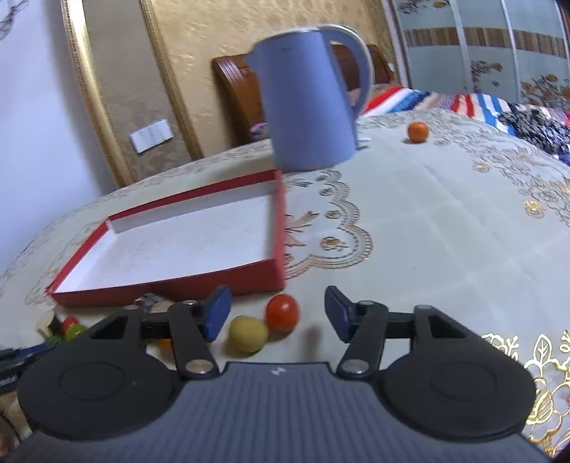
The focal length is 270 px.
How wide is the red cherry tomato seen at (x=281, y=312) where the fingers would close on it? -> 2.4 cm.
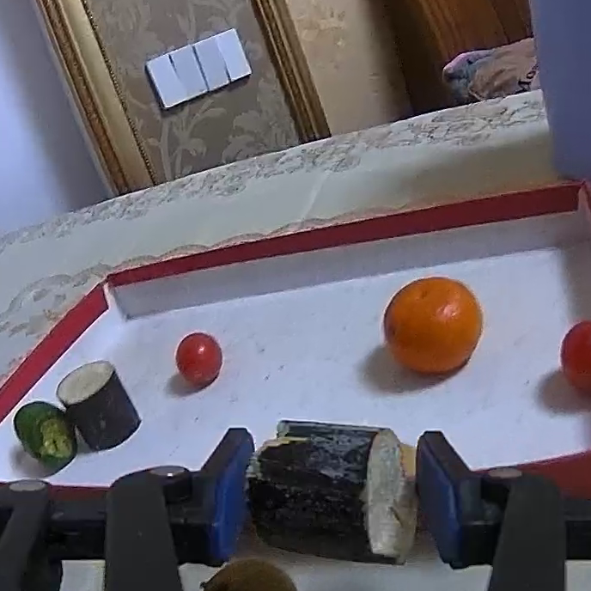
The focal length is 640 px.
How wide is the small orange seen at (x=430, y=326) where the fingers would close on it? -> 4.3 cm.
